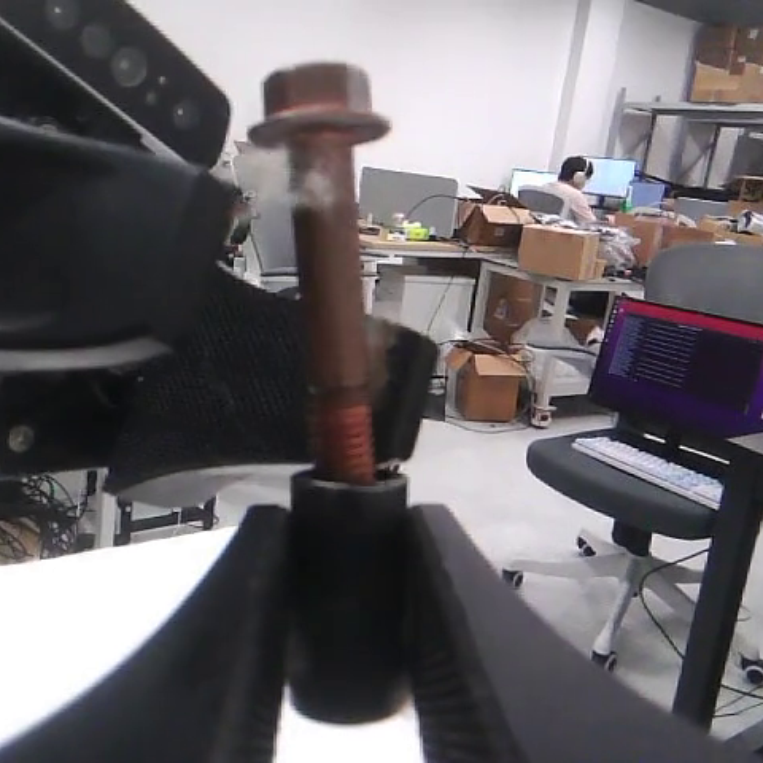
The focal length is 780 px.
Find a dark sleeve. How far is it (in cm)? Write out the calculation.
Location: (347, 595)
Edge pixels: (347, 485), (347, 724)
Span in pixels = 724 - 485 = 239 px
True span ≈ 3.2 cm
Depth = focal length · true span / span in pixels = 780 · 3.2 / 239 = 10.4 cm
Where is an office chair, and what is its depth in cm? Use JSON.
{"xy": [617, 487], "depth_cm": 172.7}
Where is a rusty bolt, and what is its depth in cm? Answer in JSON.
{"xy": [323, 271], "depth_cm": 10.6}
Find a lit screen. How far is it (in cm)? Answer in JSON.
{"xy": [687, 375], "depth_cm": 186.9}
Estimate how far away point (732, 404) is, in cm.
177.3
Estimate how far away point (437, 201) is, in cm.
360.6
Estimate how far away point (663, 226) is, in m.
3.44
